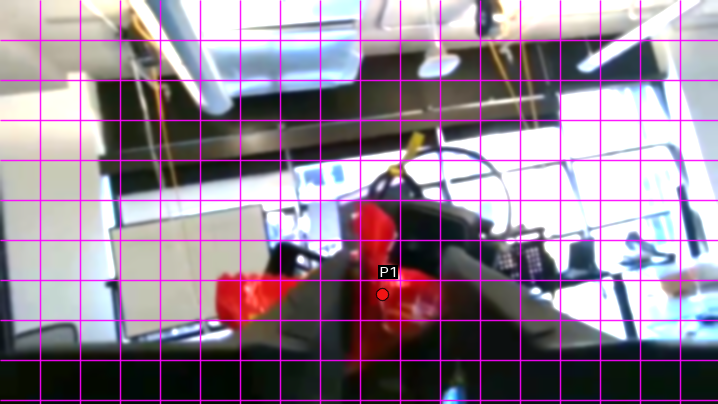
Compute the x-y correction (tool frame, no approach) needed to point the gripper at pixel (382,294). 0.6 cm left, 0.6 cm down
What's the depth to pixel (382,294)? 10.4 cm
